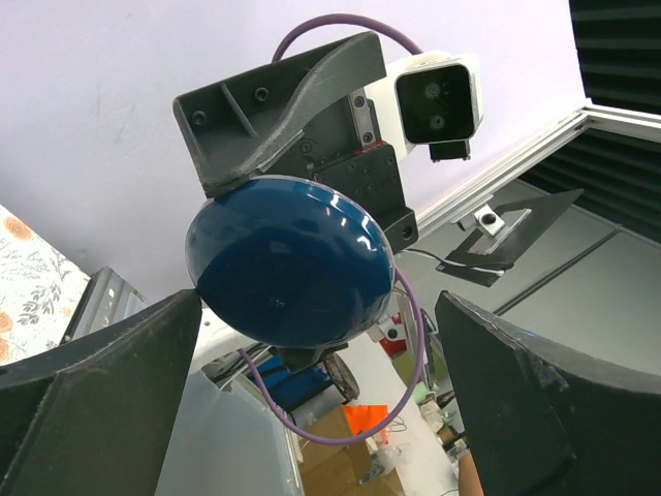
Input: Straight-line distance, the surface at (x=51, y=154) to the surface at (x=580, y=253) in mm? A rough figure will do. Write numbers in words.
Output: Three thousand four hundred eighty-seven millimetres
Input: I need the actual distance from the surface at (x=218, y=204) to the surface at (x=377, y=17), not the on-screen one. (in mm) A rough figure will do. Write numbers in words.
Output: Six hundred twenty-seven millimetres
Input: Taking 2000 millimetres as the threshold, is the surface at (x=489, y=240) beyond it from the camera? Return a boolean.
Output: False
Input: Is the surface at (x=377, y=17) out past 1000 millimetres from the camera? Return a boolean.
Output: False
